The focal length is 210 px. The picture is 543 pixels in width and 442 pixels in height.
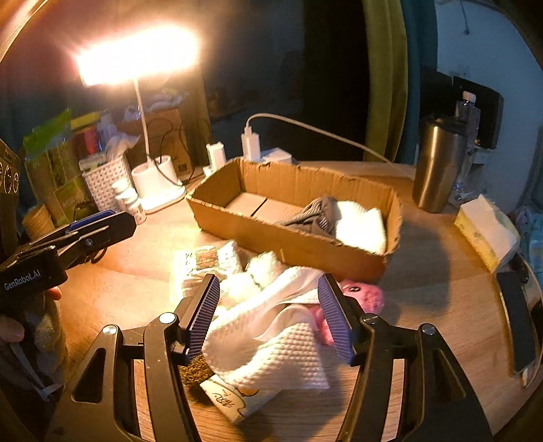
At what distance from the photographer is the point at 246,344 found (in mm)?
136

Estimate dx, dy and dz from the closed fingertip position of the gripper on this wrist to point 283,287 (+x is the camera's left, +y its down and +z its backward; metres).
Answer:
(-0.012, 0.018, -0.042)

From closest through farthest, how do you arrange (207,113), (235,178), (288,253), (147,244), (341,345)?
(341,345) → (288,253) → (147,244) → (235,178) → (207,113)

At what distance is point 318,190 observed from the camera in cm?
30.0

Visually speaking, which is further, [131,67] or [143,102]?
[143,102]

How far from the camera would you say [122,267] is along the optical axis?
0.846 feet

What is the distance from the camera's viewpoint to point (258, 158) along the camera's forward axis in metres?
0.443

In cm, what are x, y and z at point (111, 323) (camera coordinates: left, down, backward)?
(19.8, 12.7, -18.5)

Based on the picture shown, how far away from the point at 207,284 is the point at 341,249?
0.124 meters

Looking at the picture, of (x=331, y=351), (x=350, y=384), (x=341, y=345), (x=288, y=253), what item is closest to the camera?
(x=341, y=345)

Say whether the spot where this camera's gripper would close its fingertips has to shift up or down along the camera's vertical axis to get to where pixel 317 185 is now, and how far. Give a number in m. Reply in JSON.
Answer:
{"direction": "up", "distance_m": 0.091}

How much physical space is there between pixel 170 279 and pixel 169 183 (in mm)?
233

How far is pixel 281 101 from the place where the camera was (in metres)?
0.708

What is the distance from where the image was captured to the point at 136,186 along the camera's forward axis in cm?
36.8

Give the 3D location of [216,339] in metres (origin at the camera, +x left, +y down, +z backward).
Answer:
(0.036, 0.081, -0.125)

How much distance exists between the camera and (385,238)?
0.216m

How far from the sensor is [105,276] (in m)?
0.243

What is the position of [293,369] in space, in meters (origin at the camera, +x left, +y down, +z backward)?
(-0.018, 0.103, -0.119)

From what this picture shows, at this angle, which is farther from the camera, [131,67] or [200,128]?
[200,128]

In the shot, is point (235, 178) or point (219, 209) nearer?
point (219, 209)

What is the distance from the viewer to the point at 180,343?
0.213 ft

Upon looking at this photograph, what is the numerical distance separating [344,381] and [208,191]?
0.300 meters

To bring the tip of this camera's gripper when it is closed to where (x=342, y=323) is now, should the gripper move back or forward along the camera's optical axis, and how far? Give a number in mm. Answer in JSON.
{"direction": "back", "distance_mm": 55}

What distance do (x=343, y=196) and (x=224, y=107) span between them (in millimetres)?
594

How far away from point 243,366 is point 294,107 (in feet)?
2.729

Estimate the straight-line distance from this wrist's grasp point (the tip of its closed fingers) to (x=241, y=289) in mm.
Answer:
62

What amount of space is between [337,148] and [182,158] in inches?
27.24
